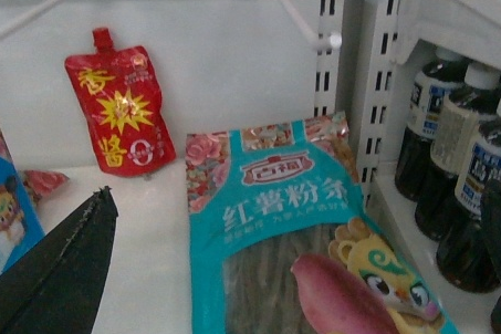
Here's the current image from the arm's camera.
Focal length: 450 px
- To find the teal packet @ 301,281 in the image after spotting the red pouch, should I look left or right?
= right
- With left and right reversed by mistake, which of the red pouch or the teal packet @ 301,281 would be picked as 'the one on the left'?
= the teal packet
